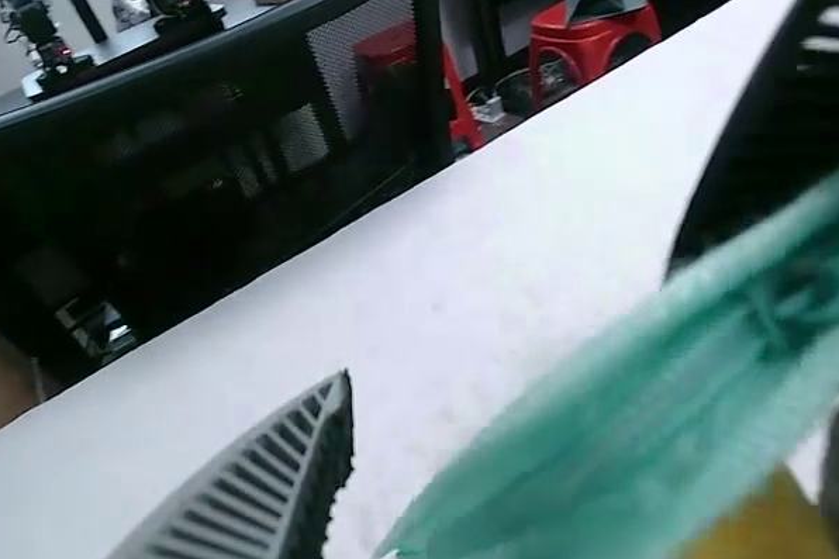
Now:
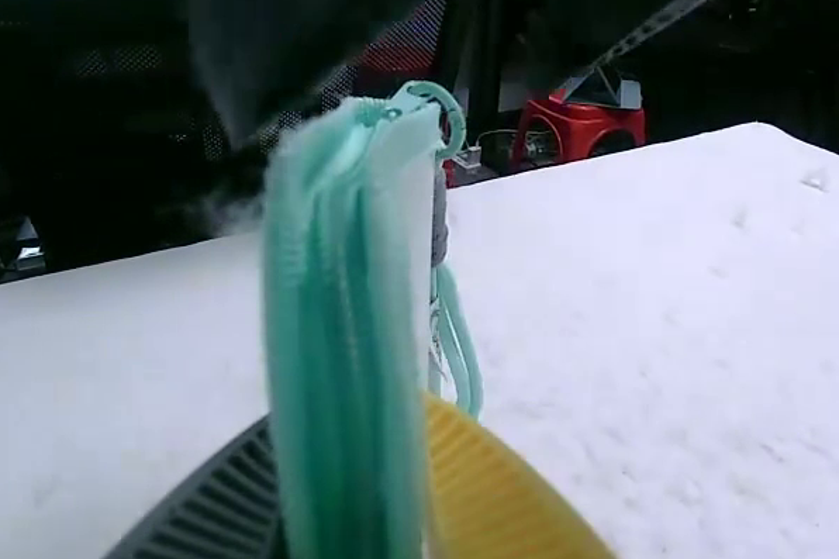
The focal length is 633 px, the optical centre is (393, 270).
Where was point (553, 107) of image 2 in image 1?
[559, 34]
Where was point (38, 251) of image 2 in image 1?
[125, 329]
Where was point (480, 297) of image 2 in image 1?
[523, 246]
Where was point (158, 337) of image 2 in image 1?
[250, 369]
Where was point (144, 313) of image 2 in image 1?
[233, 352]
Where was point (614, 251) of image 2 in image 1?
[640, 162]
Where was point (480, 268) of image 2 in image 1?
[516, 219]
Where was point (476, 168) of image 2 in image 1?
[501, 118]
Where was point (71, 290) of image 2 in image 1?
[166, 352]
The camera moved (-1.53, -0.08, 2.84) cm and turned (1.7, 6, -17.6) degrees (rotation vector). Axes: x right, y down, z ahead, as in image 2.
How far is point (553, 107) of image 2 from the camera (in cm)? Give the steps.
Match in image 1: (559, 34)
Lens distortion: small
Without the rotation = (559, 34) rotated by (-1.7, -6, 17.6) degrees = (548, 110)
Parallax in x = 548 - 553 = -5 px, too small to triangulate
Estimated depth: about 179.7 cm
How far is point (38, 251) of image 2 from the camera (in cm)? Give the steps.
Match in image 1: (125, 329)
Lens distortion: small
Without the rotation = (125, 329) rotated by (-1.7, -6, 17.6) degrees = (35, 252)
Parallax in x = 35 - 38 = -3 px, too small to triangulate
Estimated depth: about 68.7 cm
